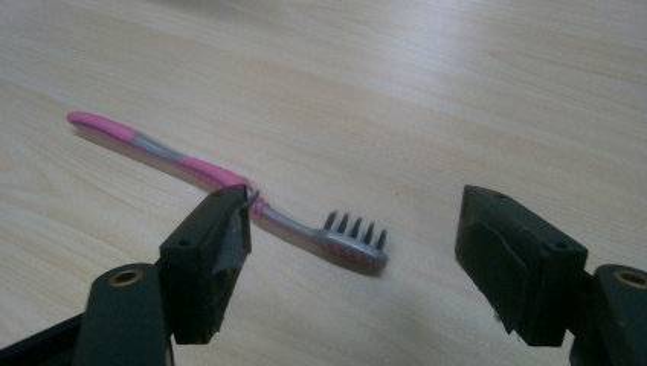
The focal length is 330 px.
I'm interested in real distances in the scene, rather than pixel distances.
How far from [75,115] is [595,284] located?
0.763 feet

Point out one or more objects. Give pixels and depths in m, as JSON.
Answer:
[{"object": "toothbrush bristles", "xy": [354, 229], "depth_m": 0.152}]

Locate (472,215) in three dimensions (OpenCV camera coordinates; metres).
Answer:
(0.041, 0.009, 0.090)

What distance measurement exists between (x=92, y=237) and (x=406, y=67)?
196mm

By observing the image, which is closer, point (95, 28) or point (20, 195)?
point (20, 195)

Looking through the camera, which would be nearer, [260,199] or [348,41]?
[260,199]

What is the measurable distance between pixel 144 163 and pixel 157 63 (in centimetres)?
8.2

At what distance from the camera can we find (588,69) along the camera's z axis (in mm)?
202

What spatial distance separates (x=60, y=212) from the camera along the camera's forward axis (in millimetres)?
162

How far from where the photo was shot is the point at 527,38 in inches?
8.63

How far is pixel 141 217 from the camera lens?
6.29 inches

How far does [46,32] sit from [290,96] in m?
0.195

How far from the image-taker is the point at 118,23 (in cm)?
24.3

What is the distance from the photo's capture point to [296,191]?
16.5 centimetres

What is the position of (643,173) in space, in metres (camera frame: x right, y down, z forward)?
(0.158, -0.005, 0.163)

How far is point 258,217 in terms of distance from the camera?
158 mm

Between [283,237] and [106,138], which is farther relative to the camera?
[106,138]

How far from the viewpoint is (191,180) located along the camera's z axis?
170 millimetres
